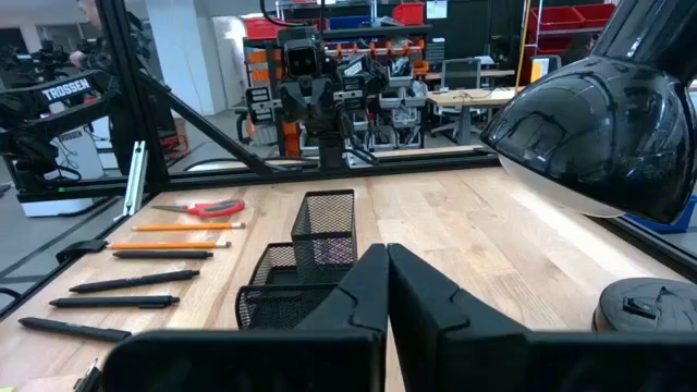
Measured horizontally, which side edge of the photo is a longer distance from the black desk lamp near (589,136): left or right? left
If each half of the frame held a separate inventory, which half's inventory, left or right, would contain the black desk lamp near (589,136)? right
